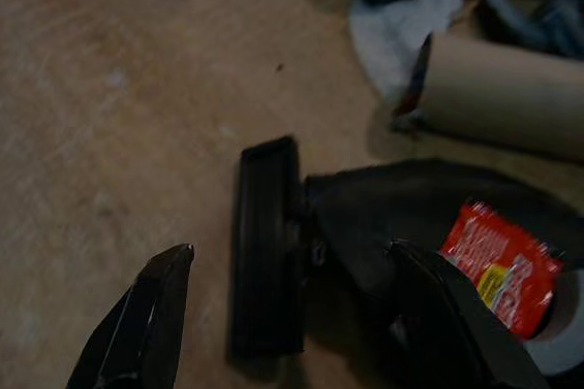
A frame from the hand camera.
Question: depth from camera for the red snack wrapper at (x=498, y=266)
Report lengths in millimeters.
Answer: About 128 millimeters from the camera.

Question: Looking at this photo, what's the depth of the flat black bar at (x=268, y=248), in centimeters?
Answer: That's 13.7 centimeters.

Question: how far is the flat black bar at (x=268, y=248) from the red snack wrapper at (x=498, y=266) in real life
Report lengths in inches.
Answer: About 2.8 inches, straight-line.

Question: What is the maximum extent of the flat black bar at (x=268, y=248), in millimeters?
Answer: around 76 millimeters

